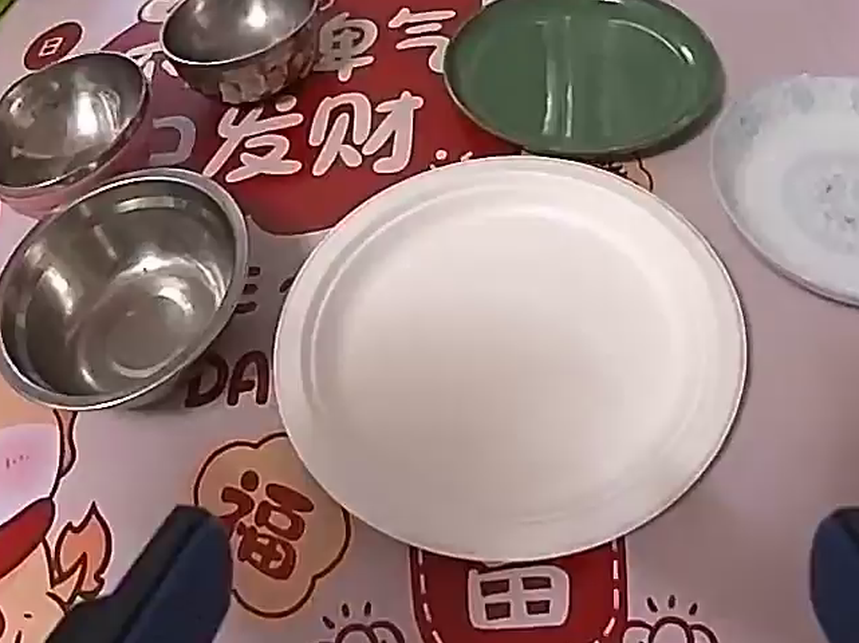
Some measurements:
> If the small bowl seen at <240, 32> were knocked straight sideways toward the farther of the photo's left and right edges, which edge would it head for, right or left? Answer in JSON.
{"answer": "right"}
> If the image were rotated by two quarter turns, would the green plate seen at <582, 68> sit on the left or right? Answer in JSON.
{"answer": "left"}
